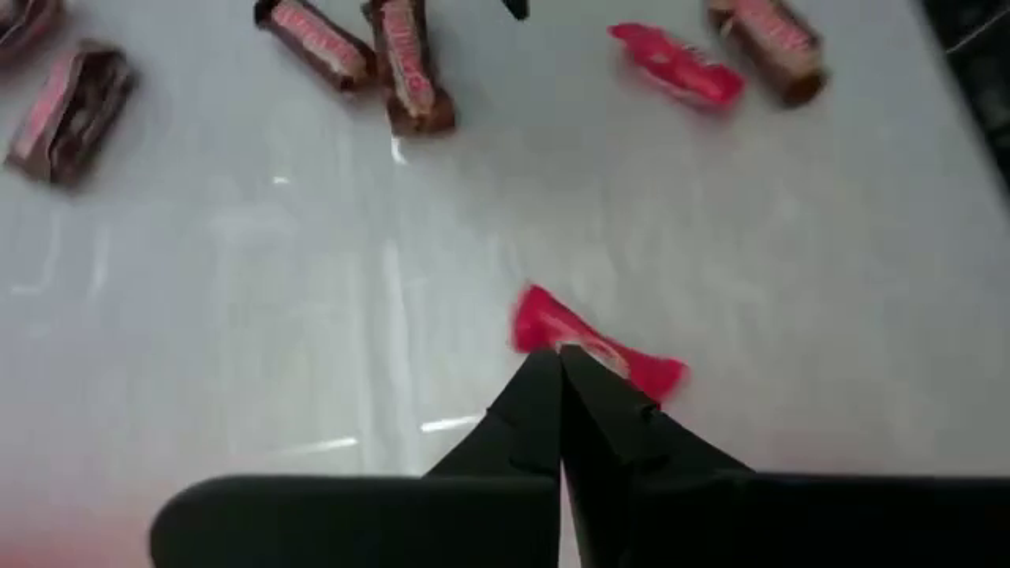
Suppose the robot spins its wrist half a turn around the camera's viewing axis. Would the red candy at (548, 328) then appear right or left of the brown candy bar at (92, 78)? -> left
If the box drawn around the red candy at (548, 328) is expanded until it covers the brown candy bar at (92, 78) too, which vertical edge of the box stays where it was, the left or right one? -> right
